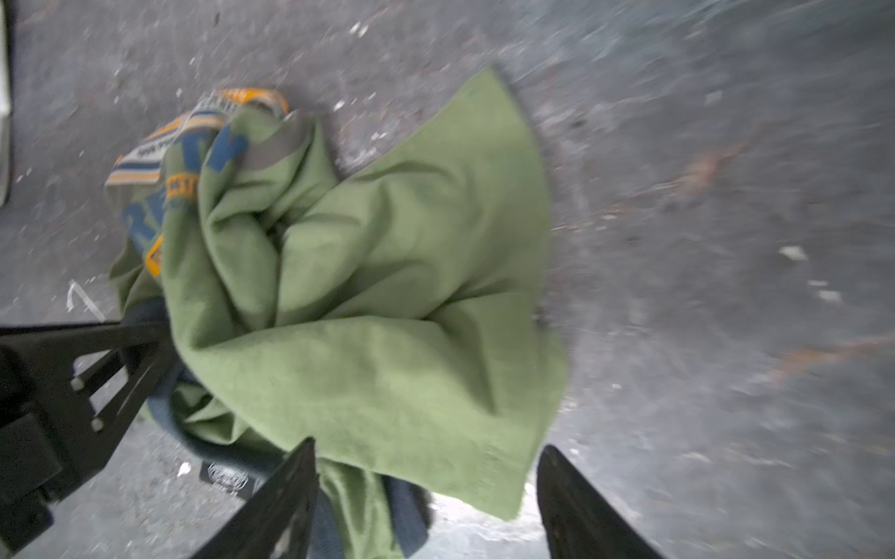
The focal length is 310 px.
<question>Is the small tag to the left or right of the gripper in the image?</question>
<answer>left</answer>
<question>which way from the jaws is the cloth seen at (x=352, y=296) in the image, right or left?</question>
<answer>left</answer>
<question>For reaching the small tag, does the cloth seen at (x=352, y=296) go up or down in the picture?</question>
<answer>down</answer>
